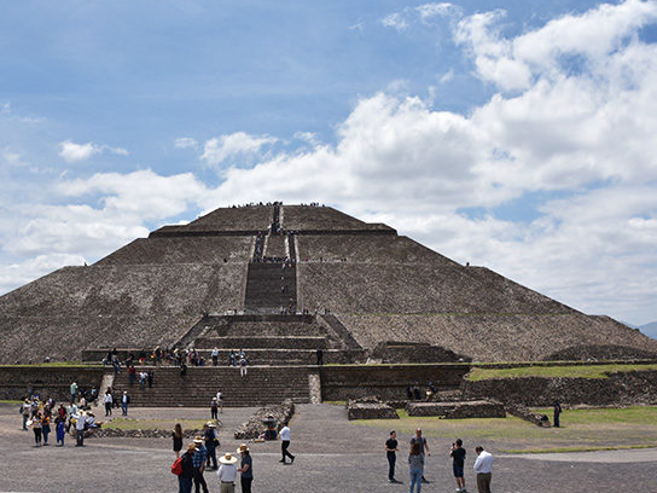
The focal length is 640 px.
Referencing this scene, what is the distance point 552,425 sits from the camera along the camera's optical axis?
21155mm

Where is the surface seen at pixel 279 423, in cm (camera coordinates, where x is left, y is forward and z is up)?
(150, 1924, -543)

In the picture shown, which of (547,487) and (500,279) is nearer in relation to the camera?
(547,487)

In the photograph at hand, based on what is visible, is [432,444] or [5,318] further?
[5,318]

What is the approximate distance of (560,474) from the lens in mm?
13103

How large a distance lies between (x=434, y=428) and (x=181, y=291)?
36080mm

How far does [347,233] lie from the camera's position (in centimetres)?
7567

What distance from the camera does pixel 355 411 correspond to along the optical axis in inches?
889

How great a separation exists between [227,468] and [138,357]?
26.3 meters

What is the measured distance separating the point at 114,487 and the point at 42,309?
42091mm

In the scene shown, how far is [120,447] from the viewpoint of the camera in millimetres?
16503

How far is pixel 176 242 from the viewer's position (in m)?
71.3

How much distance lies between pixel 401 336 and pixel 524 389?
1517cm

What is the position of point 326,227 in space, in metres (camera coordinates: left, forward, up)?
(0.29, 78.43, 2.24)

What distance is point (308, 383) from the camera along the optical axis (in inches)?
1108

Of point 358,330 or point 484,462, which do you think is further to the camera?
point 358,330

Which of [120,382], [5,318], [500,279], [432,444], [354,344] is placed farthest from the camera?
[500,279]

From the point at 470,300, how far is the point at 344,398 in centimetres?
2759

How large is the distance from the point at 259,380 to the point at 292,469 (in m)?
15.2

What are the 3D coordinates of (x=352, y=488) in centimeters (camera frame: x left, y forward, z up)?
(-43, 1171, -449)

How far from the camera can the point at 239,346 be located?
3709 cm

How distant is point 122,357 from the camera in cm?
3488

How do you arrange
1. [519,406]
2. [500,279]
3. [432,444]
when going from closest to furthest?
[432,444], [519,406], [500,279]
